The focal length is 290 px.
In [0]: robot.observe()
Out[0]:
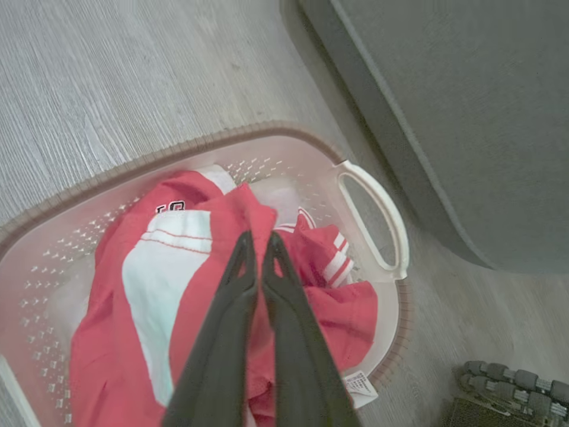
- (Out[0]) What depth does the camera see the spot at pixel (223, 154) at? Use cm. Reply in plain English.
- It's about 23.4cm away.
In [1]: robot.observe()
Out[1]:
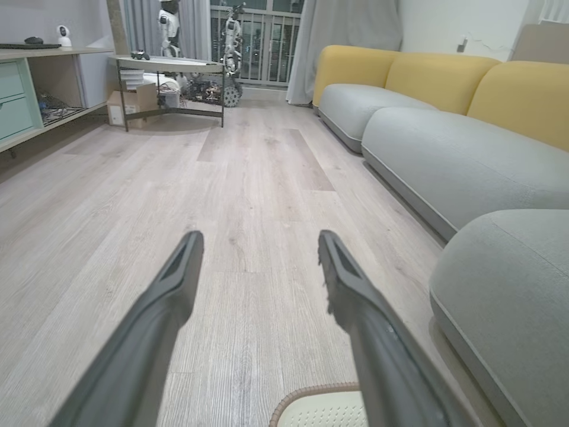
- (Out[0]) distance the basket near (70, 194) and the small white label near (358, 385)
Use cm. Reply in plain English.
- About 24.5cm apart.
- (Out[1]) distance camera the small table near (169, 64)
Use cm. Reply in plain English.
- About 178.9cm from the camera.
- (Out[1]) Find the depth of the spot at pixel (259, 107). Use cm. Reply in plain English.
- Roughly 309.1cm from the viewpoint.
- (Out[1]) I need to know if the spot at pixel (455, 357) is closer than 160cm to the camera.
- yes
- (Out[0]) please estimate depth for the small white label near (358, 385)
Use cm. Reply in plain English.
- It's roughly 22.8cm from the lens.
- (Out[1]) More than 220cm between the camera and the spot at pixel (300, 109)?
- yes
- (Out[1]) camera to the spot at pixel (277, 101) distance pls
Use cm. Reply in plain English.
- Depth: 351.1cm.
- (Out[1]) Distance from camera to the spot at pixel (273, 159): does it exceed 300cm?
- no
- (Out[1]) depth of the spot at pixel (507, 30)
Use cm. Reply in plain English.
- That's 182.7cm.
